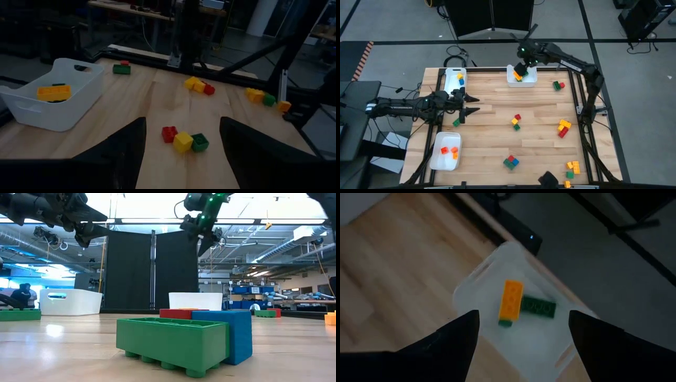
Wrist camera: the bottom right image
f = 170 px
The sideways correction needed to align the end effector with the long green brick at pixel (538, 307) is 4.2 cm right.
The approach depth from the fingertips to the long green brick at pixel (538, 307) is about 18.7 cm.
Along the gripper's pointing direction, the long orange brick at pixel (511, 300) lies ahead of the fingertips by 16.0 cm.
In the left-right direction, the long orange brick at pixel (511, 300) is displaced from the claw by 0.9 cm left.
